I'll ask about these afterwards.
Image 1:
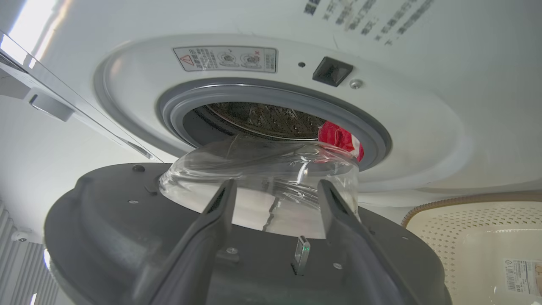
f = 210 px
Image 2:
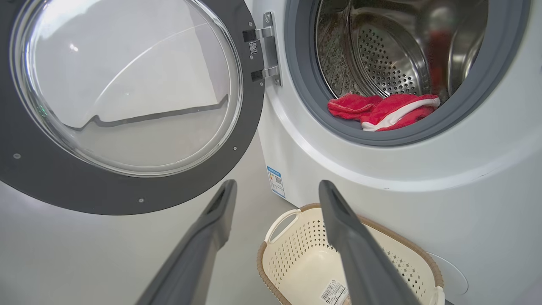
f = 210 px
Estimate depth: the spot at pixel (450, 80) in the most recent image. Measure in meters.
0.513 m

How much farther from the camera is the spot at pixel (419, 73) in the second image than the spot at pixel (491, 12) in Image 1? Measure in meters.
0.480 m

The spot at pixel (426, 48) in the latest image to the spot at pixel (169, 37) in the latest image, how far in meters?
0.618 m

